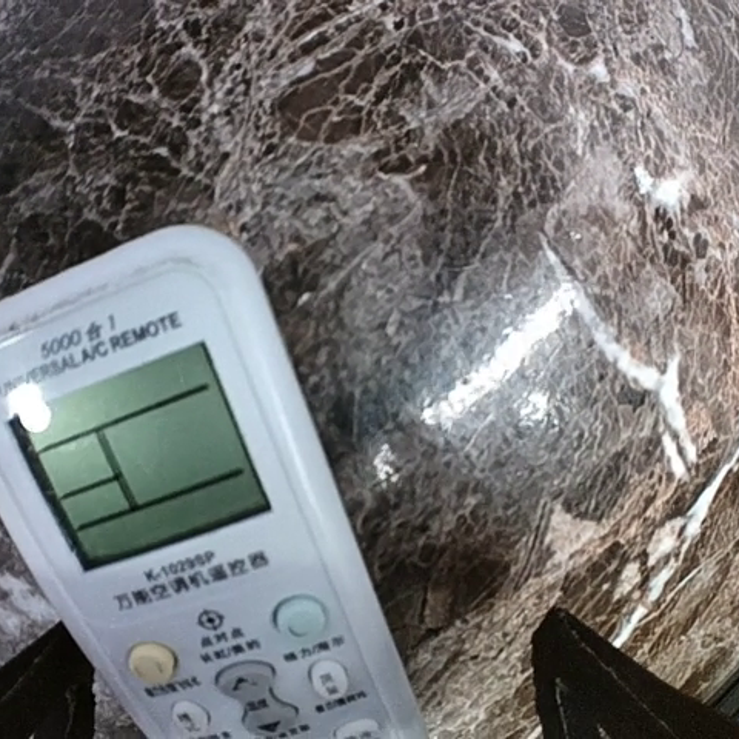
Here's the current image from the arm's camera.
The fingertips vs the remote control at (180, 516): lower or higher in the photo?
lower
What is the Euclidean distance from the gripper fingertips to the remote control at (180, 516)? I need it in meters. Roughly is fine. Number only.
0.05
